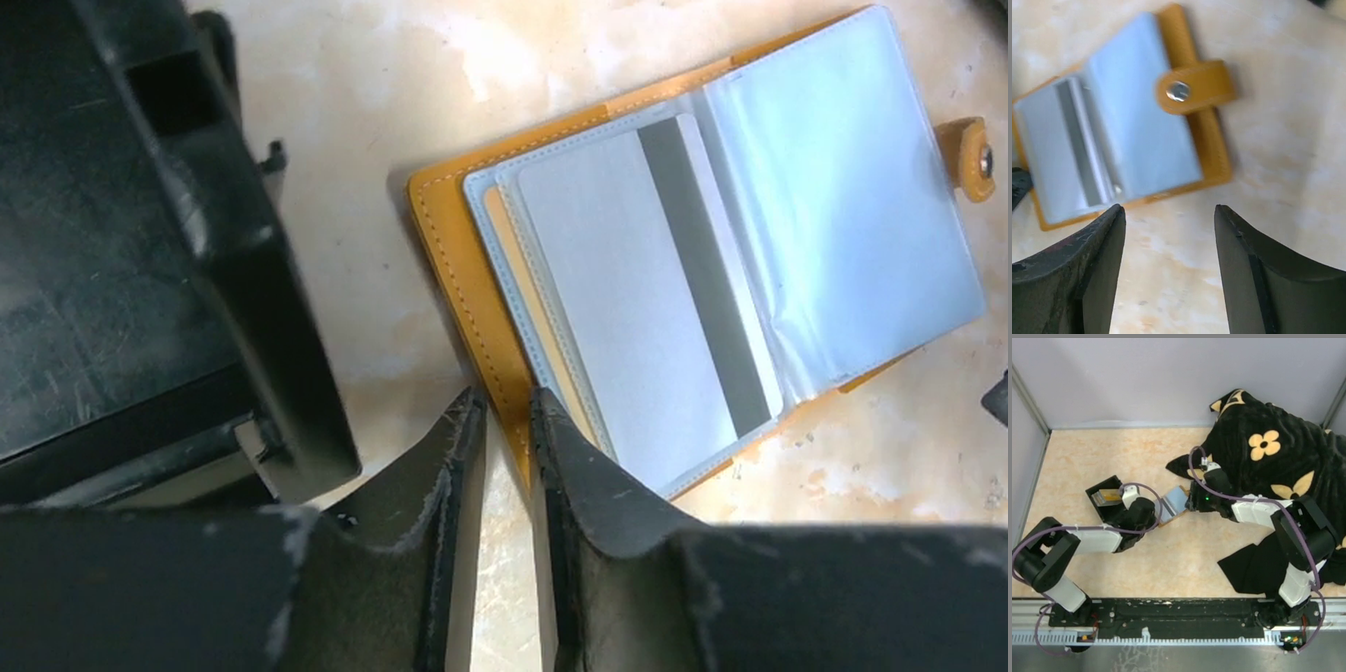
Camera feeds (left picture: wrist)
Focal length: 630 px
What's the remaining forward stroke to the card holder at (451,249) (inches)? No need to be exact. Just the number. 1
The pale grey credit card at (634,308): still ahead of the fingertips after they advance 0.5 inches in the direction they face? yes
